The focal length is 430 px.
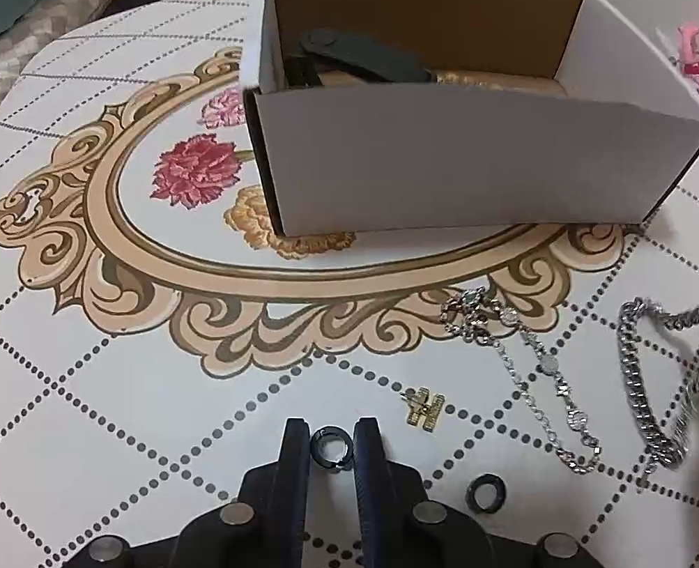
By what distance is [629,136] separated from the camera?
4.96 inches

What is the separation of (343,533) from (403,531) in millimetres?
53

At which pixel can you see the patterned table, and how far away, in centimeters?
(45,403), 13.3 centimeters

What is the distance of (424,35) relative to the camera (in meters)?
0.206

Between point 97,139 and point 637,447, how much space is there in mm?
301

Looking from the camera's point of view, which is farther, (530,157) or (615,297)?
(615,297)

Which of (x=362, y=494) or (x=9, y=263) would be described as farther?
(x=9, y=263)

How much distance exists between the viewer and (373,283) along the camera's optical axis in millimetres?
159

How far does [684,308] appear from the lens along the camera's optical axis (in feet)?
0.514

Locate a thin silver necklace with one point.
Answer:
(526, 369)

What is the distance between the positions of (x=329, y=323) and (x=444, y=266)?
50mm

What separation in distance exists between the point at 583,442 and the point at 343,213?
0.122 metres

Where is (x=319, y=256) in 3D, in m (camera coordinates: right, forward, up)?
(-0.011, 0.164, 0.010)

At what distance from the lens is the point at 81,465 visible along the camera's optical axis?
0.122 metres

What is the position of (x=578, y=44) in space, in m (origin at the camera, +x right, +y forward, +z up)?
(0.134, 0.195, 0.141)

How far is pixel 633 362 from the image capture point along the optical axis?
5.66 inches

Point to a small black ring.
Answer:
[332, 442]

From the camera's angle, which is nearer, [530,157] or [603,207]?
[530,157]

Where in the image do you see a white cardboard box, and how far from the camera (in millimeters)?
(464, 159), 137 millimeters

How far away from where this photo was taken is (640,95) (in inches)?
6.25

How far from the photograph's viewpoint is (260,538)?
0.069 meters

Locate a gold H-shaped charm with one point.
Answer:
(426,406)
